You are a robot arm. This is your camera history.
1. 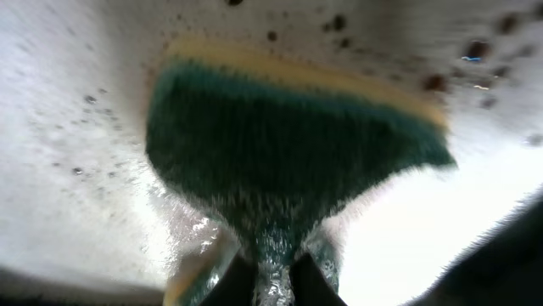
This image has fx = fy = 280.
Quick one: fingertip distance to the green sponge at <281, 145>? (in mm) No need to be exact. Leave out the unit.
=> 45
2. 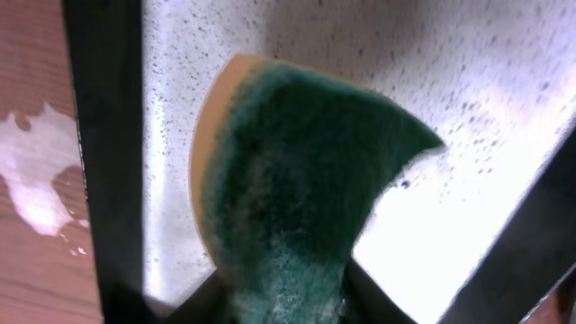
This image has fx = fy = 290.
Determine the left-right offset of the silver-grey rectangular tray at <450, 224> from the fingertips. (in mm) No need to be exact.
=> 79 right
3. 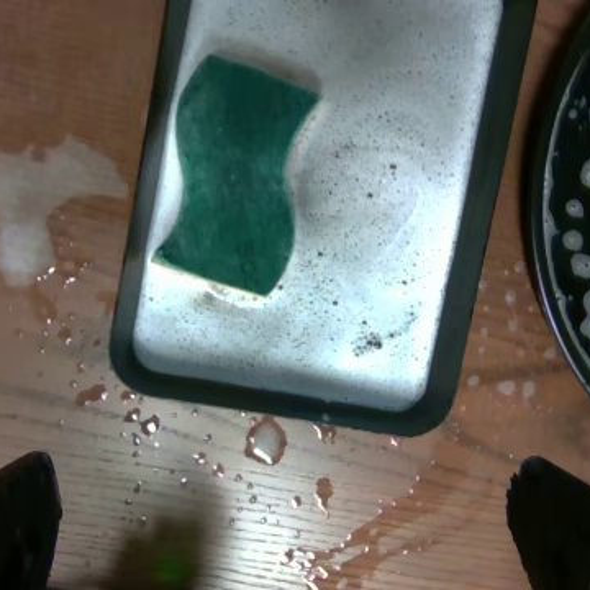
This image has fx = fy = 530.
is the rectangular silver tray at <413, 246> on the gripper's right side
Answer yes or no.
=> Yes.
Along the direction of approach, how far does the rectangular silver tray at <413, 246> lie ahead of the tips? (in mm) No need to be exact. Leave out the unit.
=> 222
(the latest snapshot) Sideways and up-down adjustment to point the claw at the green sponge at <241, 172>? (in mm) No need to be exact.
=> 23 left, then 7 up
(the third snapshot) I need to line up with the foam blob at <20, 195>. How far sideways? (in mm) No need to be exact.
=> 152 left
